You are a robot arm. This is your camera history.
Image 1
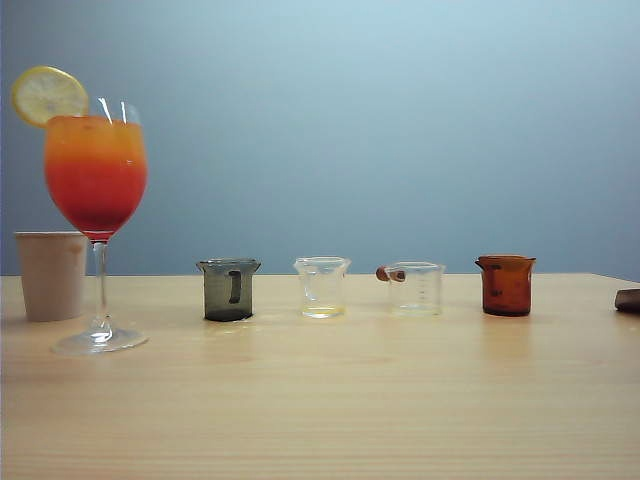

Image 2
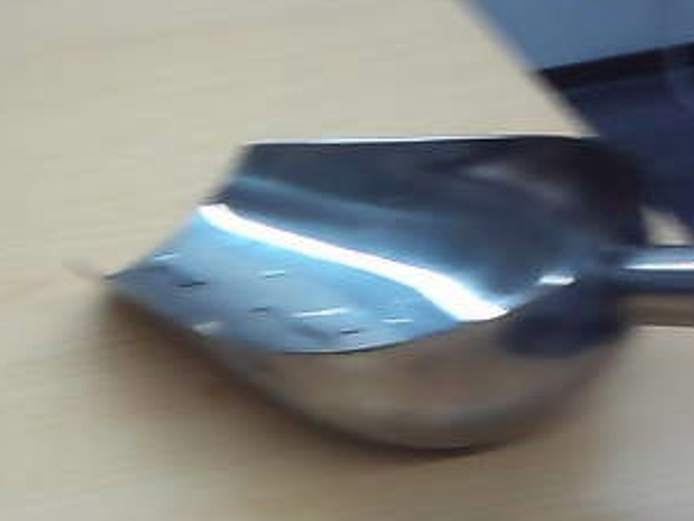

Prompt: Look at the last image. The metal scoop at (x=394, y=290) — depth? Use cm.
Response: It's 32.0 cm away.

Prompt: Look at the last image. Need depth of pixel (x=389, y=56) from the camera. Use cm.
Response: Close to 49.1 cm.

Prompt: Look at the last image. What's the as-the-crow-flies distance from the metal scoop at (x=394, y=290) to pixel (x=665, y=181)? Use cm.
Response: ~156.6 cm

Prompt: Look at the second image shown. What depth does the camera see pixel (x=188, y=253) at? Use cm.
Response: Maybe 35.2 cm.

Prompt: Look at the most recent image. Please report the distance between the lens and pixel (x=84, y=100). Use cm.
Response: 46.9 cm or so.

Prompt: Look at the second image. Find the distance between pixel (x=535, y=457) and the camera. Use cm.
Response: That's 28.0 cm.

